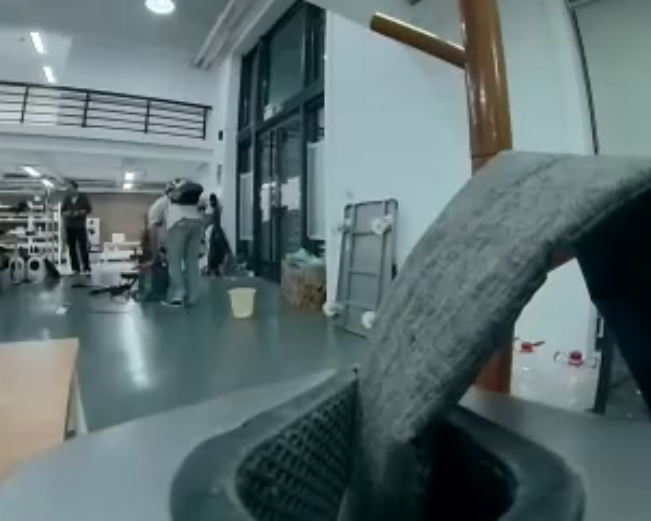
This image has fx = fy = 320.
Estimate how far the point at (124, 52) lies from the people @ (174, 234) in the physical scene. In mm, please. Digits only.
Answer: 4905
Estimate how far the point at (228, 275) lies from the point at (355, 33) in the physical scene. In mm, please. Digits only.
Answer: 4260
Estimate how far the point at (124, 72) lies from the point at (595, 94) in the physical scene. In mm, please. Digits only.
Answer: 7471
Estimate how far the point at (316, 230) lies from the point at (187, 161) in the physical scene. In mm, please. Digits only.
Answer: 4068
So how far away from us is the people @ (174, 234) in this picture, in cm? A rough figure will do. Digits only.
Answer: 336
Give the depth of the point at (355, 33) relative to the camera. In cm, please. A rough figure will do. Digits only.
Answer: 273
